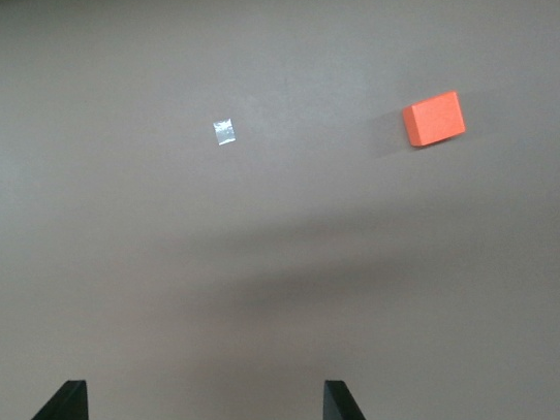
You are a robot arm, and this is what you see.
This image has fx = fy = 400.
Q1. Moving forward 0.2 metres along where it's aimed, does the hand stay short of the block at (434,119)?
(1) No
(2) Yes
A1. (2) Yes

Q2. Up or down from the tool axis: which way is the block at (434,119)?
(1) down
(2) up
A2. (2) up

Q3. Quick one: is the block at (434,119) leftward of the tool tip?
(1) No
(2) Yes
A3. (1) No

